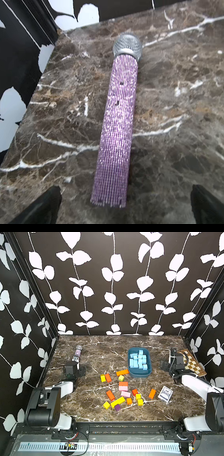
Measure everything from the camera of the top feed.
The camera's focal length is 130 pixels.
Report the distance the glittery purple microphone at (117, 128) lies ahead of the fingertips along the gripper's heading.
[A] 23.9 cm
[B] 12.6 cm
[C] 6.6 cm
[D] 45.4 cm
C
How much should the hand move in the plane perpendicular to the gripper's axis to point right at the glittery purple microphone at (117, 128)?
left by 0.7 cm and up by 0.8 cm
